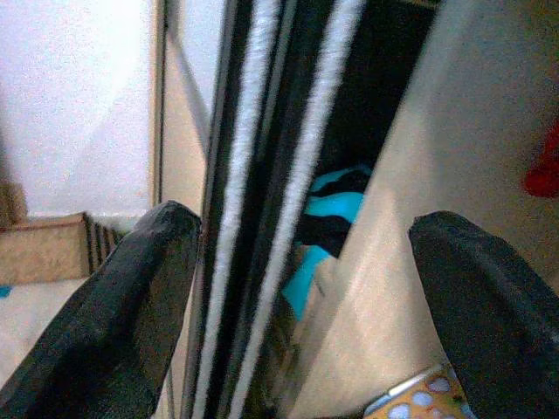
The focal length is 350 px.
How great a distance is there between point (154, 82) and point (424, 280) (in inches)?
39.27

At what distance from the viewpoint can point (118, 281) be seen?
62mm

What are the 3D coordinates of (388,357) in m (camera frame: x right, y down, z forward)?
(0.147, 0.206, 0.479)

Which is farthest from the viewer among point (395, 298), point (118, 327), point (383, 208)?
point (395, 298)

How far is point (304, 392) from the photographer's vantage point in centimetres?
48.0

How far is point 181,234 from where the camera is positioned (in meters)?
0.081

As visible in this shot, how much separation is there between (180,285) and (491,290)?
6.5 centimetres

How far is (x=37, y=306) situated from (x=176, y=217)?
104.0cm

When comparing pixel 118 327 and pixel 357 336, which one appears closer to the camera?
pixel 118 327

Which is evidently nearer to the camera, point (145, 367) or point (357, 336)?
point (145, 367)

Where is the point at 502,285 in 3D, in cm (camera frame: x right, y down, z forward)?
(4.0, 1.4, 6.4)

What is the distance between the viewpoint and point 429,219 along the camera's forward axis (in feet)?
0.299

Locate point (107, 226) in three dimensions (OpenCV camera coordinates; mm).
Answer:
(-535, 65, 1099)

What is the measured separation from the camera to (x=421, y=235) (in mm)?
93

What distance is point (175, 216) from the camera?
0.278 feet

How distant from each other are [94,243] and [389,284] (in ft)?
2.999

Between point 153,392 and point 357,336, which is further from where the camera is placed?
point 357,336

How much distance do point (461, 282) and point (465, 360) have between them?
0.058 feet

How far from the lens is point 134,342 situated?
0.194 ft

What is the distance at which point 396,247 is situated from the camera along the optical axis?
344mm

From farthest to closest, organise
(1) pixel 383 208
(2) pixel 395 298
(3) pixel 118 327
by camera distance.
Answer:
1. (2) pixel 395 298
2. (1) pixel 383 208
3. (3) pixel 118 327

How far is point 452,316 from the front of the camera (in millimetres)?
81

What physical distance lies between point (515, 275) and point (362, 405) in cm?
57.0
